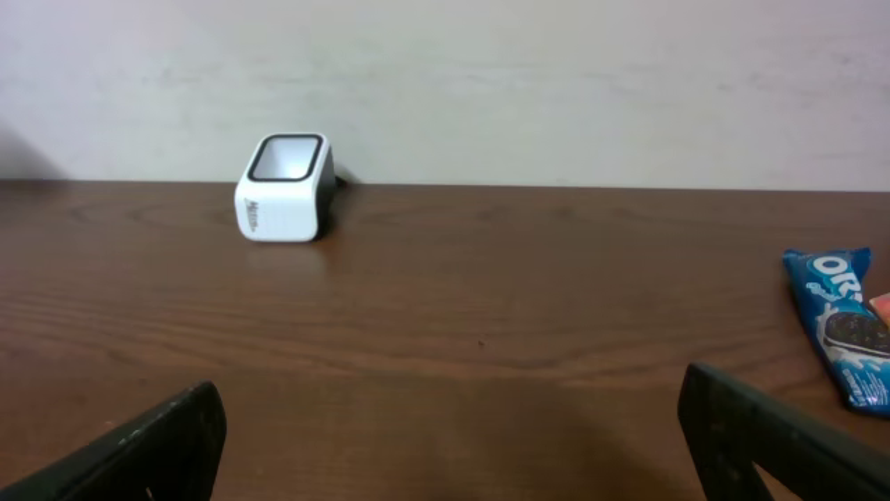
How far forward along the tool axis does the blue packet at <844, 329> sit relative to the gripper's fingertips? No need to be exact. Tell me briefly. 194 mm from the fingertips.
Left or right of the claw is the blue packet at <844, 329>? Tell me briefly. Going by the photo, right.
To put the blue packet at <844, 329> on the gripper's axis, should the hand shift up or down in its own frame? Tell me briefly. Shift down.
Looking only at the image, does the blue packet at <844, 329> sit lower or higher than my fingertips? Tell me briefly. In the image, the blue packet at <844, 329> appears higher than the fingertips.
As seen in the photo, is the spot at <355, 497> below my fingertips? Yes.
